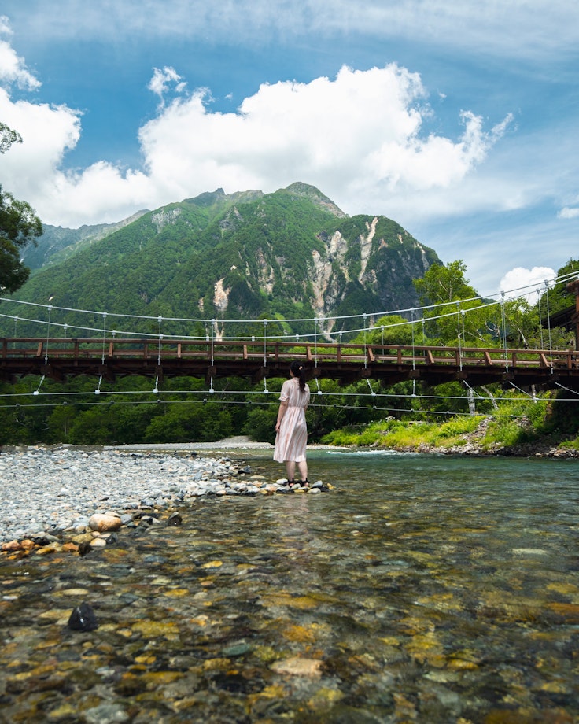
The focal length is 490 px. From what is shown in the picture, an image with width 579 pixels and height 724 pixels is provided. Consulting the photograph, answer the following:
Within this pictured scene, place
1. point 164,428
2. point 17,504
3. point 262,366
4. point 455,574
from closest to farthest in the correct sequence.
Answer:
point 455,574 < point 17,504 < point 262,366 < point 164,428

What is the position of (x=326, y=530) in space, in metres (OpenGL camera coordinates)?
(0.36, -1.64, -4.74)

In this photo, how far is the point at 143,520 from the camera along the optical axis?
5.25m

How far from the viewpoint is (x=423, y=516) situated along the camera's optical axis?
554 centimetres

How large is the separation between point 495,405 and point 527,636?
89.1ft

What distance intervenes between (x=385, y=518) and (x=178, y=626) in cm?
345

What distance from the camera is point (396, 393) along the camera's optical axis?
4194 cm

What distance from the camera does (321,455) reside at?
25734 mm

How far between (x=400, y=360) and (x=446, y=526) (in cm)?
1711

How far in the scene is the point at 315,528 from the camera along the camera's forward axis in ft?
15.9

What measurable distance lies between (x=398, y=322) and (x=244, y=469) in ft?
152

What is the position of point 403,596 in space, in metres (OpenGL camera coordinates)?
(0.67, -1.38, -2.86)

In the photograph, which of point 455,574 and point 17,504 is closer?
point 455,574

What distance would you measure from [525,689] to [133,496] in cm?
632

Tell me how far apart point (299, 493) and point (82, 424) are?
177ft

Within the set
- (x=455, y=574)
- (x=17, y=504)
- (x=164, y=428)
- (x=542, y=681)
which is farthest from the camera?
(x=164, y=428)

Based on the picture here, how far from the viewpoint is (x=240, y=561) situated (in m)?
3.67

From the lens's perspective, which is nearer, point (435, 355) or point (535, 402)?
point (535, 402)

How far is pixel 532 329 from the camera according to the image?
42.6 meters

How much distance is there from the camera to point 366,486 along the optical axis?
8.96 m

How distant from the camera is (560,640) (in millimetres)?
2232

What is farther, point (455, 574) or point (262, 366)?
point (262, 366)

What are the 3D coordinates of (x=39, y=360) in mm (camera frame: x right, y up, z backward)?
(-10604, 50, -20672)
